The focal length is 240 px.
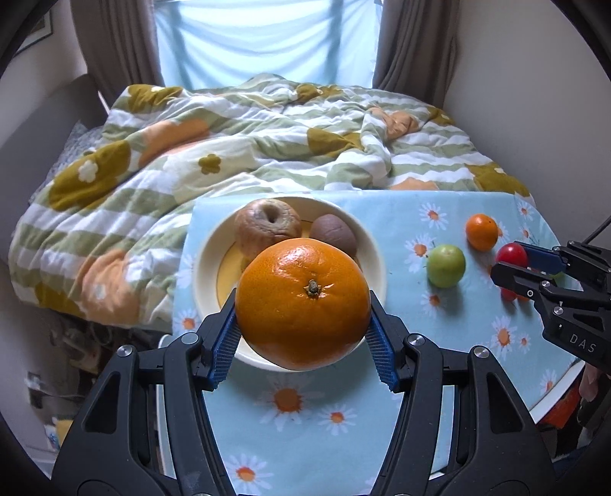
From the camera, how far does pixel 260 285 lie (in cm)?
8.3

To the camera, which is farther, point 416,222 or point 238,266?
point 416,222

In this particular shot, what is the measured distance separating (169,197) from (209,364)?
0.61 meters

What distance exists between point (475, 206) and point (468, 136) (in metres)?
0.72

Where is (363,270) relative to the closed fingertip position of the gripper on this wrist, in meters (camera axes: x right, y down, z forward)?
(0.066, 0.006, 0.124)

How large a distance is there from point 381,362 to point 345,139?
691mm

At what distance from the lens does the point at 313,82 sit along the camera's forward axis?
113.4 centimetres

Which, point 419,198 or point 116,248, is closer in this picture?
point 419,198

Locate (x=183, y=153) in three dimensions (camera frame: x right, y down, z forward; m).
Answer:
(-0.356, -0.235, 0.603)

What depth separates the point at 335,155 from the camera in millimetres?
659

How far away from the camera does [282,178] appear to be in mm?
597

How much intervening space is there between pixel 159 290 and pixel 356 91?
1172mm

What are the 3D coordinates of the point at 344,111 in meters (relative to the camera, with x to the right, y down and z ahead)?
(0.163, -0.494, 0.858)

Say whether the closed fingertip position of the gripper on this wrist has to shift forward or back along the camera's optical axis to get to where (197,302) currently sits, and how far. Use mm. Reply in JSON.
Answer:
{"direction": "forward", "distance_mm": 72}

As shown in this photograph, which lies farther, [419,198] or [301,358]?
[419,198]

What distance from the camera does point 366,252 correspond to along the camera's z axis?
0.25 meters

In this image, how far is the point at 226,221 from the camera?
10.31 inches

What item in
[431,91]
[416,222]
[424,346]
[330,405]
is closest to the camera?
[424,346]

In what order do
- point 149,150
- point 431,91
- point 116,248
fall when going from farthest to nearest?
point 431,91 → point 149,150 → point 116,248

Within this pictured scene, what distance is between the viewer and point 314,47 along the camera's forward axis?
3.487ft

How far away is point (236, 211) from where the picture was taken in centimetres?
27.0

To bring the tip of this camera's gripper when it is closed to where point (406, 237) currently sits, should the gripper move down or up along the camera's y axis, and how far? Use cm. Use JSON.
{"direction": "up", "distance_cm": 2.9}

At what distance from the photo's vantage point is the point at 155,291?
0.42 meters

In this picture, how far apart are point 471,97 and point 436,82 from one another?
0.921 feet

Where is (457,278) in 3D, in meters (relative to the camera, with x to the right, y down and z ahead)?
(0.180, 0.053, 0.231)

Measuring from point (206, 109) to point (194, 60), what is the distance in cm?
76.9

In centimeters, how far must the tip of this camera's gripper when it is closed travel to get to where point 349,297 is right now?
5.3
